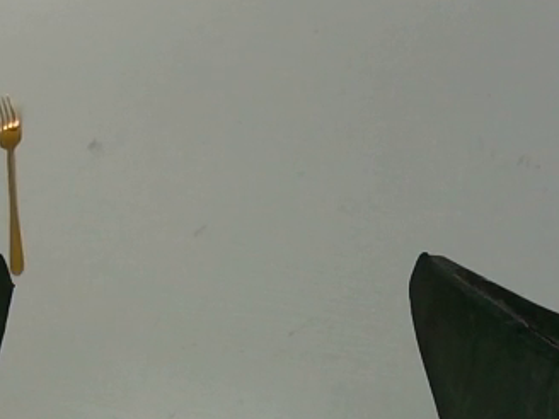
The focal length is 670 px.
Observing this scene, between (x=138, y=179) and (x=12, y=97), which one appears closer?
(x=138, y=179)

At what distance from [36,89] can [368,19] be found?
0.345 m

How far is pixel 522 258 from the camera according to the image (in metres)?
0.481

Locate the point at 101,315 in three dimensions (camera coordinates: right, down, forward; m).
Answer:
(-0.137, 0.081, 0.508)

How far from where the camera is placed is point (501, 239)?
19.36 inches

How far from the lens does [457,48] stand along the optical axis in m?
0.606

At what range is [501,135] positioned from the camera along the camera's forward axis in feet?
1.782

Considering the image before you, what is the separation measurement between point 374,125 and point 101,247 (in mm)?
249

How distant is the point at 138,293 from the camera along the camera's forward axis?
51.4 cm

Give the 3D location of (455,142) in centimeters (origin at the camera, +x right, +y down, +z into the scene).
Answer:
(13.8, -5.4, 54.7)

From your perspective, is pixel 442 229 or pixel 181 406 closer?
pixel 181 406

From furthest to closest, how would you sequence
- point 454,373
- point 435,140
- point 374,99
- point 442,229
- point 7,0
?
point 7,0, point 374,99, point 435,140, point 442,229, point 454,373

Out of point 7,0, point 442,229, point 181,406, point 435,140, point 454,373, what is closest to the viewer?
point 454,373

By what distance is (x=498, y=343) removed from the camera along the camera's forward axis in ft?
0.353

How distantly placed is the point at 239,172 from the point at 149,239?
94mm

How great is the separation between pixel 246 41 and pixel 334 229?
0.795ft

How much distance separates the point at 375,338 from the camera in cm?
46.3

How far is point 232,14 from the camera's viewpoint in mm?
690

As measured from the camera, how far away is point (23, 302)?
1.724 feet

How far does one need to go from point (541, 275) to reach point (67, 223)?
0.370 meters

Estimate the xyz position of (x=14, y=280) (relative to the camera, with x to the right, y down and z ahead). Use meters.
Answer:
(-0.220, 0.059, 0.541)

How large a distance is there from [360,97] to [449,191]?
0.404 ft

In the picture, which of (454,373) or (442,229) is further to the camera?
(442,229)
